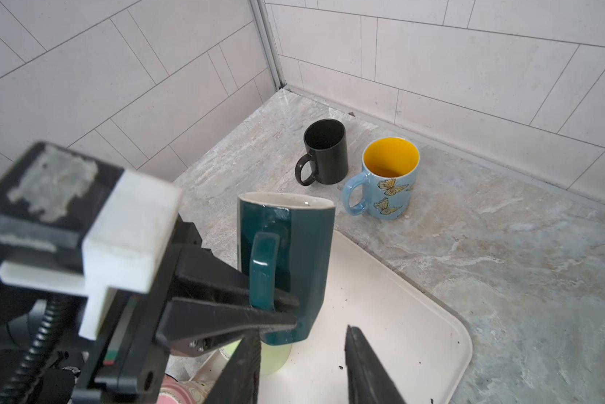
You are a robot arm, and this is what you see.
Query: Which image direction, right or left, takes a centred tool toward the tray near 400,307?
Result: Right
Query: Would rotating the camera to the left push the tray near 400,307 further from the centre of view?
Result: Yes
